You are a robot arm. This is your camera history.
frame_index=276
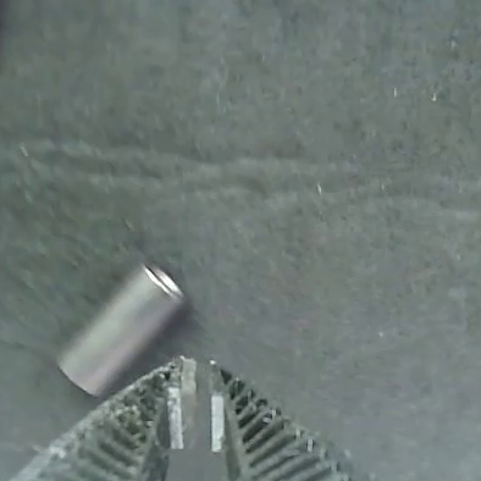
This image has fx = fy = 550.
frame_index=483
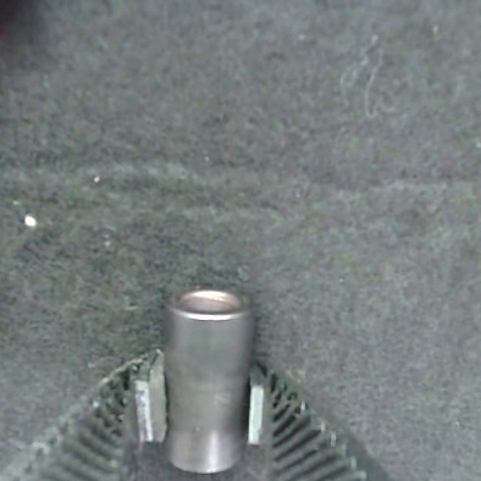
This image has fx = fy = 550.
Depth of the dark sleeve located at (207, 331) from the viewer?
10.3 cm.

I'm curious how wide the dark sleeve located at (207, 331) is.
1.6 cm.

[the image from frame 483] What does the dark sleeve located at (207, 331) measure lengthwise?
3.8 cm.

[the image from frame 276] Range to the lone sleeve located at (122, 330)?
14.7 cm.

